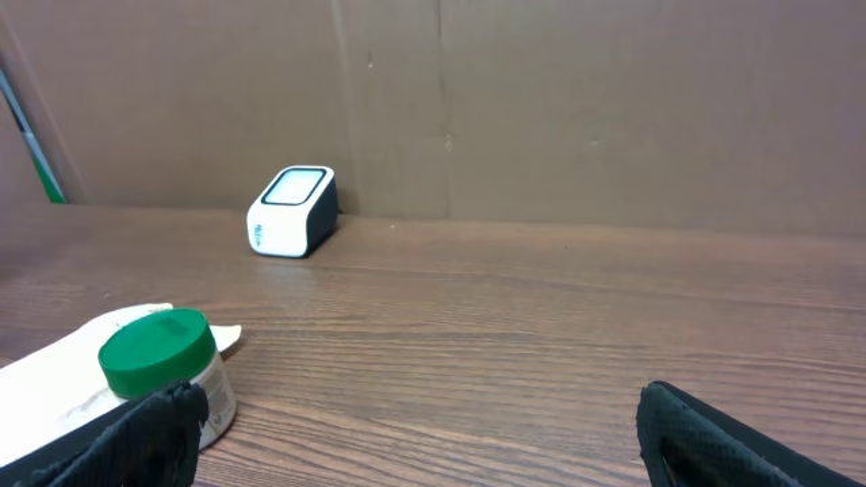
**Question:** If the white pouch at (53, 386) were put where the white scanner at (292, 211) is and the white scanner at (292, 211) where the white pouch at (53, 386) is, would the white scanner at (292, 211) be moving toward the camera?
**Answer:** yes

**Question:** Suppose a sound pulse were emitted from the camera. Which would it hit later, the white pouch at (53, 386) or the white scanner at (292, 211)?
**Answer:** the white scanner

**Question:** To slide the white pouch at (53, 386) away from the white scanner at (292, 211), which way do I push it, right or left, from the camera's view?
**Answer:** left

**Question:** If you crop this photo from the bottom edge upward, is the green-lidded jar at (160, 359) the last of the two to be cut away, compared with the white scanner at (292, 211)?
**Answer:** no

